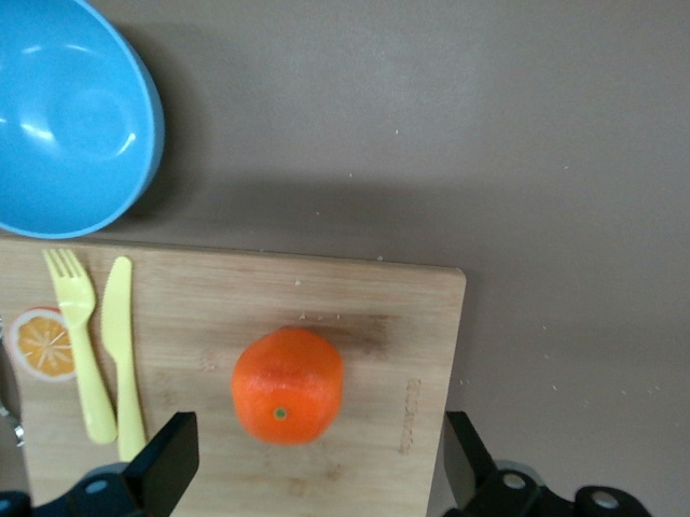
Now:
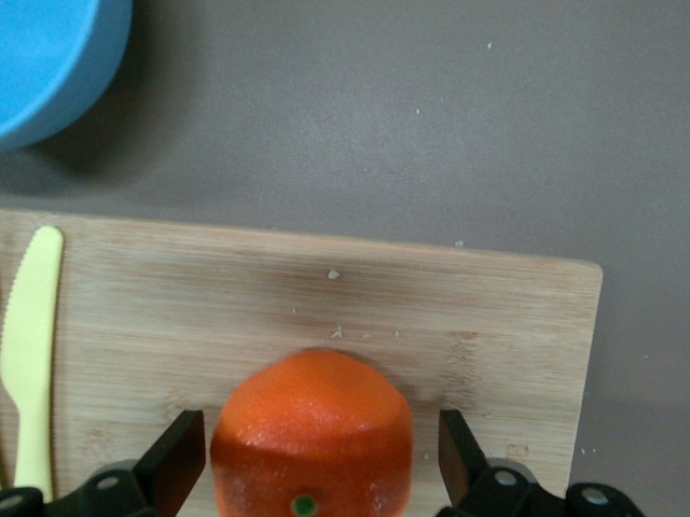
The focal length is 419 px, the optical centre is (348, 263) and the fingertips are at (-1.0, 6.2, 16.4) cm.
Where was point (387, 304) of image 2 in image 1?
[332, 299]
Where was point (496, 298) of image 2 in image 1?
[399, 295]
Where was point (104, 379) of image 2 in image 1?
[163, 344]
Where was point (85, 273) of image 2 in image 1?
[147, 283]
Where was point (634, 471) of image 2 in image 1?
[492, 393]
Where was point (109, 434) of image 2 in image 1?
[169, 375]
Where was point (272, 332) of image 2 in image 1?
[262, 316]
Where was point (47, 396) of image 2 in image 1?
[131, 354]
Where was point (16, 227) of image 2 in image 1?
[103, 257]
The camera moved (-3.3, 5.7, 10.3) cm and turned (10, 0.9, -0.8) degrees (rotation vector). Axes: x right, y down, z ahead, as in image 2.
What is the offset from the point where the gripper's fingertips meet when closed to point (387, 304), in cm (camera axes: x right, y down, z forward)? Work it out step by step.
Same point in image 1: (332, 299)
Lens distortion: small
Corrected for the turn = (332, 299) rotated by (-10, -0.9, 0.8) degrees = (324, 374)
Shift in y = 374 - 304 = 70 px
Pixels from centre = 374 - 263 = 111 px
Depth = (focal length · move down - pixels from centre · move ahead) / shift = (419 · 5.7 - 111 · 10.3) / 70 = (2388.3 - 1143.3) / 70 = 1245 / 70 = 17.8 cm
Right of the camera = (x - centre x) · depth / focal length = (387 - 348) · 17.8 / 419 = 1.7 cm
Down from the camera = (y - centre y) · depth / focal length = (304 - 263) · 17.8 / 419 = 1.7 cm
Offset = (right, down, depth) - fingertips = (1.7, 1.7, 17.8) - (-1.0, 6.2, 16.4) = (2.7, -4.5, 1.4) cm
Between the fingers? no
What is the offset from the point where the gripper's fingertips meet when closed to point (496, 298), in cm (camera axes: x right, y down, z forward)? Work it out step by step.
Same point in image 1: (399, 295)
Lens distortion: small
Corrected for the turn = (399, 295) rotated by (-10, -0.9, 0.8) degrees = (393, 371)
Shift in x = 393 - 496 = -103 px
Pixels from centre = 393 - 348 = 45 px
Depth = (focal length · move right - pixels from centre · move ahead) / shift = (419 · (-3.3) - 45 · 10.3) / (-103) = (-1382.7 - 463.5) / (-103) = -1846.2 / (-103) = 17.9 cm
Right of the camera = (x - centre x) · depth / focal length = (496 - 348) · 17.9 / 419 = 6.3 cm
Down from the camera = (y - centre y) · depth / focal length = (298 - 263) · 17.9 / 419 = 1.5 cm
Offset = (right, down, depth) - fingertips = (6.3, 1.5, 17.9) - (-1.0, 6.2, 16.4) = (7.3, -4.7, 1.5) cm
Between the fingers? no
